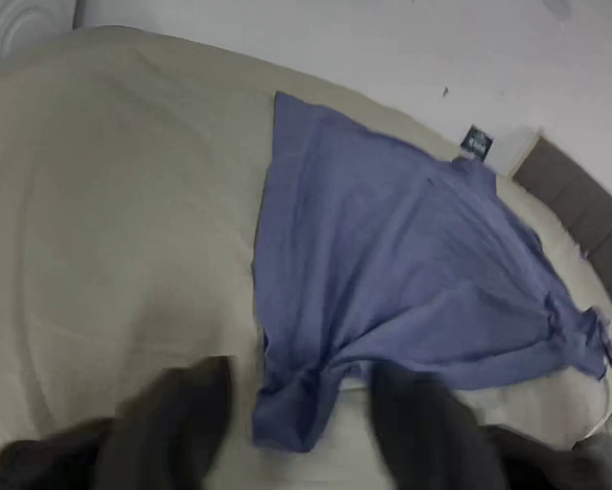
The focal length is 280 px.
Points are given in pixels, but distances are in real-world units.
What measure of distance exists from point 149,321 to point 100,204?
0.10 metres

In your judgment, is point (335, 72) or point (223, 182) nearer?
point (223, 182)

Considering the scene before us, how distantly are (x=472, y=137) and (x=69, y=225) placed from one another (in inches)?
58.38

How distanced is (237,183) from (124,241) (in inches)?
4.40

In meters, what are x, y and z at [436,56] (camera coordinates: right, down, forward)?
(0.536, -0.772, 0.894)

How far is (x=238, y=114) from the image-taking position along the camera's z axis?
34.3cm

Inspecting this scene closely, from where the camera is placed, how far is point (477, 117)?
1070 mm

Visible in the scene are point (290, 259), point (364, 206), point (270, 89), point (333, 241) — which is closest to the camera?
point (290, 259)

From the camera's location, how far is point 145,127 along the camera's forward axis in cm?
24.5

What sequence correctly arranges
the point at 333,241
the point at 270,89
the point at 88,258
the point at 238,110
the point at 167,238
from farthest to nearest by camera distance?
1. the point at 270,89
2. the point at 238,110
3. the point at 333,241
4. the point at 167,238
5. the point at 88,258

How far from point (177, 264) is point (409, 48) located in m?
1.17

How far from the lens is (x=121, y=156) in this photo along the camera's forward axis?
20.4 cm

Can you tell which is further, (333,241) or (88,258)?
(333,241)

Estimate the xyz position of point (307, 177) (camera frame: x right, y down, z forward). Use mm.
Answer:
(2, -72, 289)

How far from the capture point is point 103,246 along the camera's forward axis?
146 mm

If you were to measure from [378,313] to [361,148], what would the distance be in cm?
26.6

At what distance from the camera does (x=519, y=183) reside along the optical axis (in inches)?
44.44

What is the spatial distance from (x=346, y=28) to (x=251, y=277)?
1073 mm

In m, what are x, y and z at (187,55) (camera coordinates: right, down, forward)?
(-0.283, -0.453, 0.529)

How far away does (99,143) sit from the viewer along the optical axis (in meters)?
0.20

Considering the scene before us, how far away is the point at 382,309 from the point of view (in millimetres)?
209

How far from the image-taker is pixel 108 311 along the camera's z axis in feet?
0.41

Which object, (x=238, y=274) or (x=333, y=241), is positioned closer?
(x=238, y=274)
